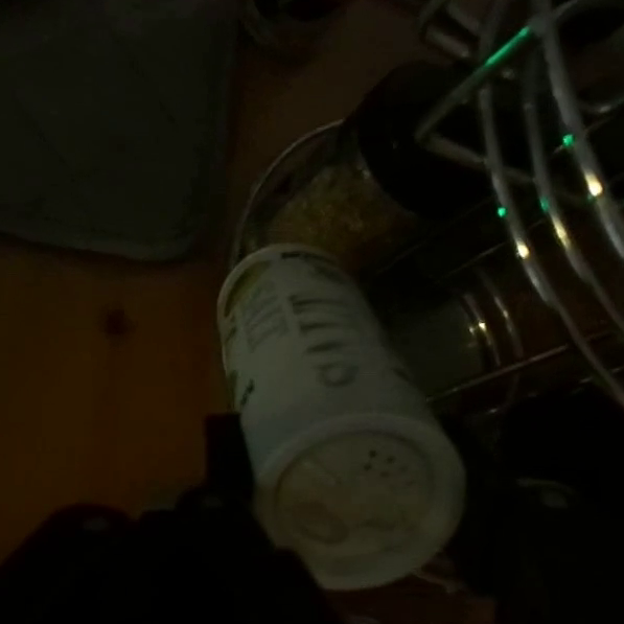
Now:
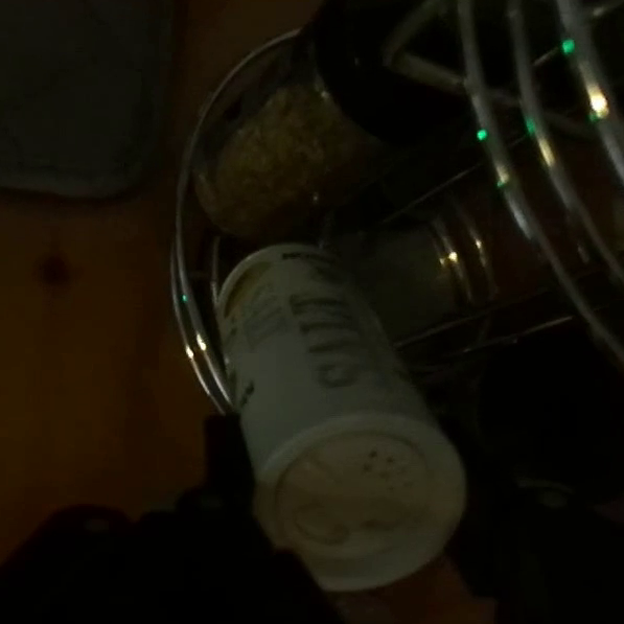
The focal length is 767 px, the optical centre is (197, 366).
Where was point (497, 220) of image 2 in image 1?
[523, 293]
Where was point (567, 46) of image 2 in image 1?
[566, 139]
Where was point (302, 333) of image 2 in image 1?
moved
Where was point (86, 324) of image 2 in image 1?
[142, 373]
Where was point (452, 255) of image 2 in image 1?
[481, 324]
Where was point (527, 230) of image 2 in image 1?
[543, 295]
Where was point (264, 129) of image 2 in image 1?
[311, 202]
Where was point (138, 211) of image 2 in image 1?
[193, 274]
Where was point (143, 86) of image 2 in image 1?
[202, 165]
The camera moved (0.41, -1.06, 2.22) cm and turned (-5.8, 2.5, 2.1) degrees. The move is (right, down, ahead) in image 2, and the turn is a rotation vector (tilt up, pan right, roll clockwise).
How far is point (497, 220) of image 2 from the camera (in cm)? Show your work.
Match in image 1: (523, 293)
Lens distortion: small
Corrected for the turn = (523, 293) rotated by (5.8, -2.5, -2.1) degrees = (485, 204)
Disparity in y = 204 - 220 = -16 px
Pixels from centre = 204 - 366 = -162 px
Depth = (focal length · move down - pixels from centre · move ahead) / disparity = (767 · (-1.06) - (-162) · 2.22) / (-16) = (-813.02 - (-359.64)) / (-16) = -453.38 / (-16) = 28.3 cm
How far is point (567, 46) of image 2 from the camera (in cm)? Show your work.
Match in image 1: (566, 139)
Lens distortion: small
Corrected for the turn = (566, 139) rotated by (5.8, -2.5, -2.1) degrees = (528, 44)
Disparity in x = 528 - 567 = -39 px
Pixels from centre = 528 - 197 = 331 px
Depth = (focal length · move right - pixels from centre · move ahead) / disparity = (767 · 0.41 - 331 · 2.22) / (-39) = (314.47 - 734.82) / (-39) = -420.35 / (-39) = 10.8 cm
